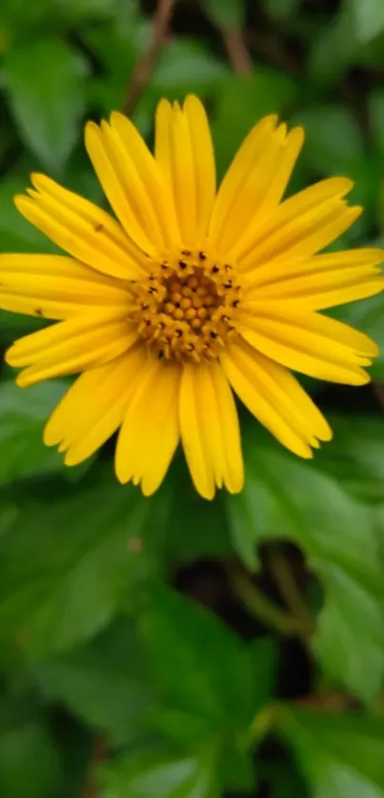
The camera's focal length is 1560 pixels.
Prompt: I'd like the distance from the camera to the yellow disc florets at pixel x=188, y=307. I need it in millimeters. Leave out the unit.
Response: 139

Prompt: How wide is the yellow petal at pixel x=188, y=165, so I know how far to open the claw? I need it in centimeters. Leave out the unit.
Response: 0.5

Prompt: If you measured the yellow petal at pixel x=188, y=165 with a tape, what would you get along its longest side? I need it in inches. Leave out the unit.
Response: 0.5

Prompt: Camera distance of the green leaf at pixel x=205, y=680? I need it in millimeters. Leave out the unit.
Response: 160

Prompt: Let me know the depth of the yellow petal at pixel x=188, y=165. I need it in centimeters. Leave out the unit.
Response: 13.4

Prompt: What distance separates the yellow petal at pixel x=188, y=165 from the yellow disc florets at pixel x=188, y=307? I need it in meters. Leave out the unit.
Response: 0.013

